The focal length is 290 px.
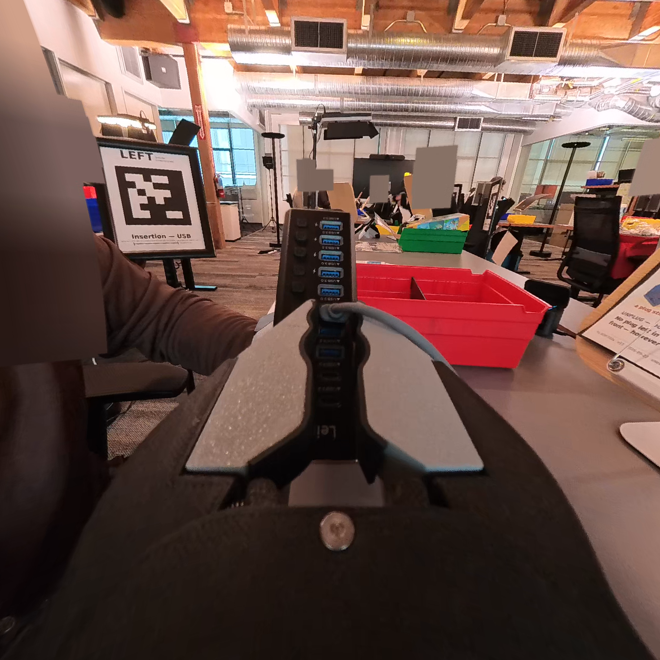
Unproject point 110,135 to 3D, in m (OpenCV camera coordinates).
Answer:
(-1.264, -1.128, 1.711)

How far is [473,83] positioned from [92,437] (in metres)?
6.871

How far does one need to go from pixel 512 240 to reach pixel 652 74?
279.5 cm

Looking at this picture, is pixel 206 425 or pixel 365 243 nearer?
pixel 206 425

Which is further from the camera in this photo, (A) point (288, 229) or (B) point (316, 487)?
(B) point (316, 487)

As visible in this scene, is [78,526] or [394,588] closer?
[394,588]

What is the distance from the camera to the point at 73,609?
0.045 m

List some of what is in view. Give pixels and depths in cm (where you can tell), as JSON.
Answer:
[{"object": "red divided bin", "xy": [458, 322], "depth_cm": 38.8}, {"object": "grey USB cable", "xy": [408, 330]}, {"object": "instruction board", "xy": [642, 329], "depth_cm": 26.7}, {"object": "framed marker sign", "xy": [154, 198], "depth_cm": 77.0}, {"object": "black USB hub", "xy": [316, 262], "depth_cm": 18.4}]

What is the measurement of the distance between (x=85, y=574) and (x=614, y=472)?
385 millimetres

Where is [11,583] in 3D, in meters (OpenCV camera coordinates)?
(-0.252, 0.200, 0.237)

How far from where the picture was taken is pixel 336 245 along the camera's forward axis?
189 millimetres

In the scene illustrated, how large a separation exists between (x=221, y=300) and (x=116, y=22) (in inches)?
168.08

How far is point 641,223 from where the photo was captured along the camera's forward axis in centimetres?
223.9

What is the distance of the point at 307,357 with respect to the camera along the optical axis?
9.7 centimetres

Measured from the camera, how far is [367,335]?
0.350 feet

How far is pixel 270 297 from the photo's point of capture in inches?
116.64

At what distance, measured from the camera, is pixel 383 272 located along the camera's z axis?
1.881 ft

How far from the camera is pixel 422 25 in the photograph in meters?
3.856
